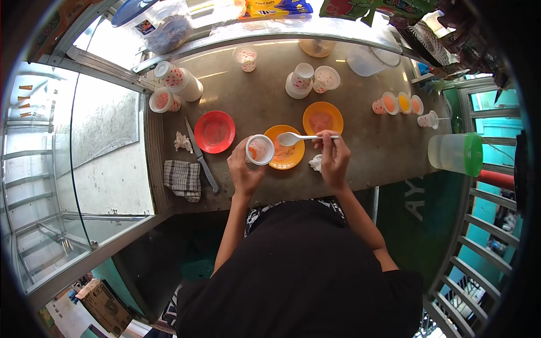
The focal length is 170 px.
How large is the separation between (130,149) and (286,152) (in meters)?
0.470

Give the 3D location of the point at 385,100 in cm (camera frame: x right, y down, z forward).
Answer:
(39.1, -23.4, 41.6)

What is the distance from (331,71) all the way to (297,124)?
0.189m

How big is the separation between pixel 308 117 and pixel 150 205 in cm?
51.6

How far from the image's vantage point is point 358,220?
31.7cm

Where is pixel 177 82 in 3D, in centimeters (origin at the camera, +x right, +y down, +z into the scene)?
(-21.3, -22.6, 34.5)

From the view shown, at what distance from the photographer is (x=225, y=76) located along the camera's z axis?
18.44 inches

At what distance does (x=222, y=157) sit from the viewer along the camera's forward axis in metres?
0.499

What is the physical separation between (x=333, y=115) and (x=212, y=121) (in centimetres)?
36.2

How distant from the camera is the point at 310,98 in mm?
475

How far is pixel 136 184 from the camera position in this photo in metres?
0.406

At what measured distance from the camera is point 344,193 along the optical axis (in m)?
0.331

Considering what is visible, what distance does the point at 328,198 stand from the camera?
1.726 feet

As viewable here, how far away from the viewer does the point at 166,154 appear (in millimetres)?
496

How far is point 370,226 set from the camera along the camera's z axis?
0.312 meters

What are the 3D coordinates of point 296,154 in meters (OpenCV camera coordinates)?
(0.094, -0.056, 0.487)

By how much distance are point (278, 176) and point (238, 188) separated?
15.1 centimetres

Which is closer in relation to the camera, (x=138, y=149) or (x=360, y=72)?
(x=138, y=149)

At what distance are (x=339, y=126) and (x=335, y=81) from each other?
135mm

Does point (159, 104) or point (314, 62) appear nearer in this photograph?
point (159, 104)

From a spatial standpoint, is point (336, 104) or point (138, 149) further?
point (336, 104)
